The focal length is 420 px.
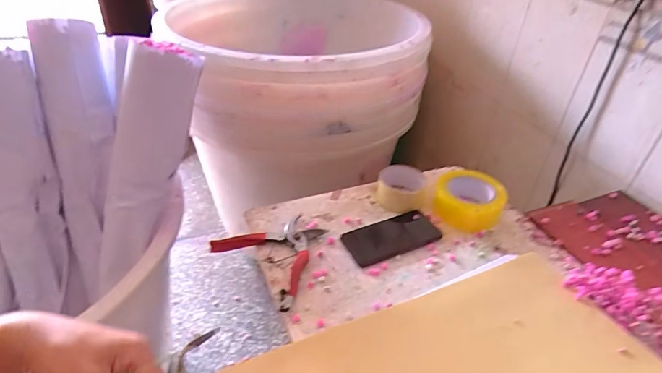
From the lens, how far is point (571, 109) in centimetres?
99.2

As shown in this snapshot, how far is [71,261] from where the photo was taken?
0.826 m

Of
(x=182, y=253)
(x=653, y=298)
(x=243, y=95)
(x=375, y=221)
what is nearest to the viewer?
(x=653, y=298)

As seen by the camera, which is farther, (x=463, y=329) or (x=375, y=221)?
(x=375, y=221)

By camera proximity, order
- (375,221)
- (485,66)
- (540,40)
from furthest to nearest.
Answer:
(485,66) → (540,40) → (375,221)

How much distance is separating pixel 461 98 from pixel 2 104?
4.155 ft

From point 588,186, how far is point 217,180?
3.050 ft

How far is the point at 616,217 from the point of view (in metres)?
0.785

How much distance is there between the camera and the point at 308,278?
0.619 meters

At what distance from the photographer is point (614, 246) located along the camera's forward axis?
28.17 inches

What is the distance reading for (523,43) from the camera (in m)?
1.114

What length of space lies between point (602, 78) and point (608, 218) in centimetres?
32.1

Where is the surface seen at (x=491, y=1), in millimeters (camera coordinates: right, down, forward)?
(453, -522, 1177)

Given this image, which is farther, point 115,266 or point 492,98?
point 492,98

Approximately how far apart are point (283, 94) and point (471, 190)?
43.8 cm

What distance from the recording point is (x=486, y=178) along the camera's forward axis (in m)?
0.754

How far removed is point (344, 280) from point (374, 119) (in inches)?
19.51

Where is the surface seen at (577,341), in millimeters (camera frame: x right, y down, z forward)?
(314, 197, 531)

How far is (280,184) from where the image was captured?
3.517 ft

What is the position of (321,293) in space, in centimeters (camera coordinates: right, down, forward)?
(-1.3, 15.4, 60.0)

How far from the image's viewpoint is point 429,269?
25.61 inches

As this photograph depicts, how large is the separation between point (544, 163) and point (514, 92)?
264 millimetres

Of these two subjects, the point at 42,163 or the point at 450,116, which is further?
the point at 450,116
